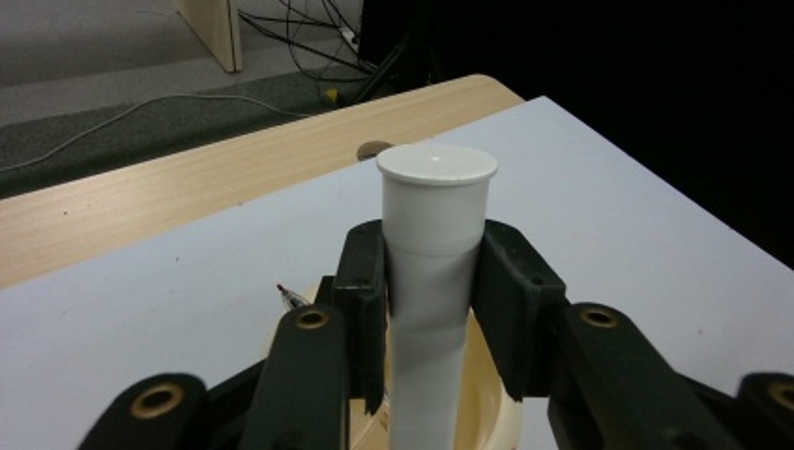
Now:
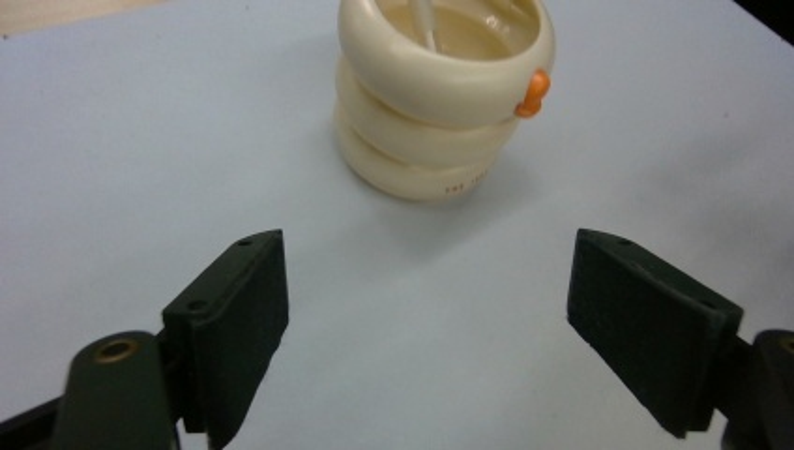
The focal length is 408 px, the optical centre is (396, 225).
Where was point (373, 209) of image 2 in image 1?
out of view
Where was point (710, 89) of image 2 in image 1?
[676, 299]
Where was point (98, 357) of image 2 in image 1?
on the gripper
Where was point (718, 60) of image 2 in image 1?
[676, 262]
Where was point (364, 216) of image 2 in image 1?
out of view
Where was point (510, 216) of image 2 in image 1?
out of view
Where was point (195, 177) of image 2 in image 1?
out of view
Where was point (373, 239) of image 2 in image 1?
out of view
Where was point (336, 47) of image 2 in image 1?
[275, 302]
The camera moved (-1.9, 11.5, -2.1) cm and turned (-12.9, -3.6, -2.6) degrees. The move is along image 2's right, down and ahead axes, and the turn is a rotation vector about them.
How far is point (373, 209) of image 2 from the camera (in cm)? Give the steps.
In image 1: out of view, so can't triangulate
Estimated depth ≈ 23.9 cm
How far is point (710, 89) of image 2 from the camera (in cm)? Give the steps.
In image 1: (676, 299)
Lens distortion: small
Without the rotation = (676, 299) rotated by (12.9, 3.6, 2.6) degrees = (708, 221)
Disparity in y = 221 − 89 = 132 px
Pixels from centre = 221 − 225 = -4 px
Depth = (focal length × move down − pixels from centre × move ahead) / disparity = (408 × 11.5 − (-4) × (-2.1)) / 132 = (4692 − 8.4) / 132 = 4683.6 / 132 = 35.5 cm
